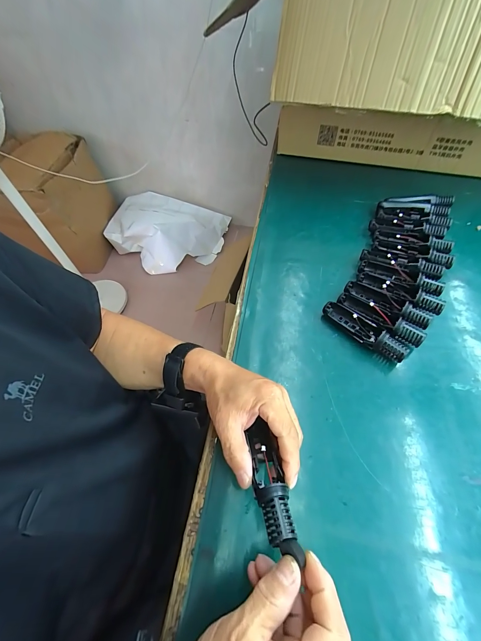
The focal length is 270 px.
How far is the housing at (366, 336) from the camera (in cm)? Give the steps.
Edges: (323, 308), (406, 357)
Physical span: about 13.6 cm
Span in pixels = sqrt((406 - 323)^2 + (357 - 308)^2) = 96 px
Depth = focal length * physical span / span in pixels = 270 * 13.6 / 96 = 38.2 cm
